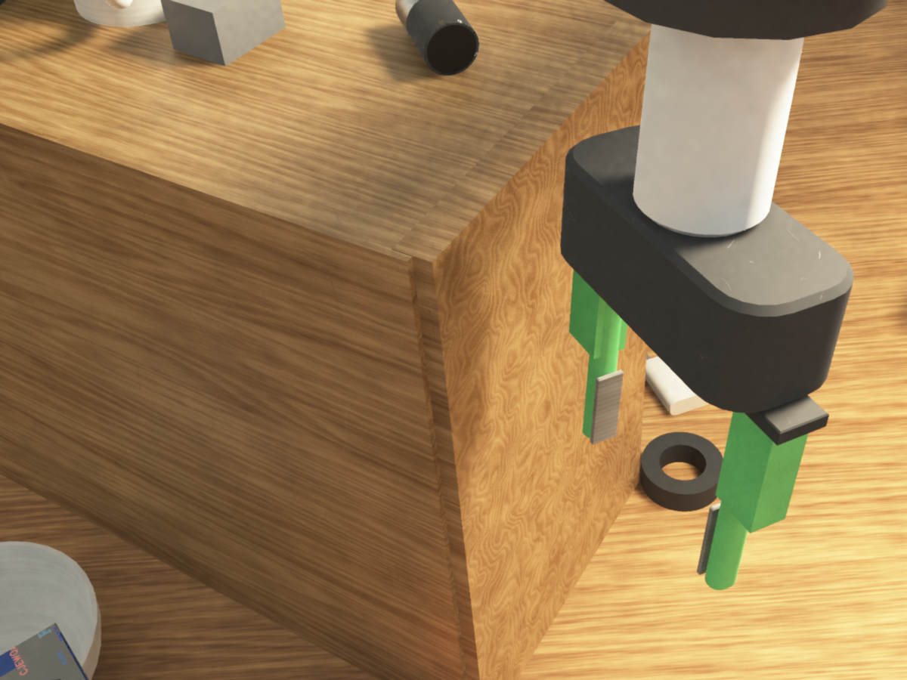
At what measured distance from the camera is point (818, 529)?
73.6cm

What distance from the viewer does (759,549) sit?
2.387 feet

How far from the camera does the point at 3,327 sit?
649mm

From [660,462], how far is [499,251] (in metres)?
0.367

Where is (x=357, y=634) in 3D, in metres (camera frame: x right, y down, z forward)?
(-0.057, 0.175, 0.652)

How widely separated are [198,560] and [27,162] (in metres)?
0.307

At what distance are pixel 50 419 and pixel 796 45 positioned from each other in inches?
21.49

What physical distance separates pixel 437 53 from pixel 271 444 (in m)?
0.211

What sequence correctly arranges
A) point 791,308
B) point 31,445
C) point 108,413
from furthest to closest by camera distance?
1. point 31,445
2. point 108,413
3. point 791,308

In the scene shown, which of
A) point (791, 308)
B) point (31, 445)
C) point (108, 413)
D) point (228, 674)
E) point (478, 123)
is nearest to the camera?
point (791, 308)

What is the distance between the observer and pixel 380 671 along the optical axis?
670mm

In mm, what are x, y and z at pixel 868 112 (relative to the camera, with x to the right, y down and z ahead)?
(412, -226, 1091)

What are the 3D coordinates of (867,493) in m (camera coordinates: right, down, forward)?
(0.284, 0.105, 0.754)

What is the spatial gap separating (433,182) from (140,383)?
0.239m

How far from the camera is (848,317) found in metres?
0.881

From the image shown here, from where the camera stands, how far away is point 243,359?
519 millimetres

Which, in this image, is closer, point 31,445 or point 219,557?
point 219,557

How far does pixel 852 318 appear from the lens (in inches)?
34.65

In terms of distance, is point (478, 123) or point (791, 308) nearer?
point (791, 308)

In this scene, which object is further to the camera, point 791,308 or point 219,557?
point 219,557

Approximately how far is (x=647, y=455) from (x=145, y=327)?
37.2 centimetres

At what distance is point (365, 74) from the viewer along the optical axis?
1.672 ft

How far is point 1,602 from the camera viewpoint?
71.6cm
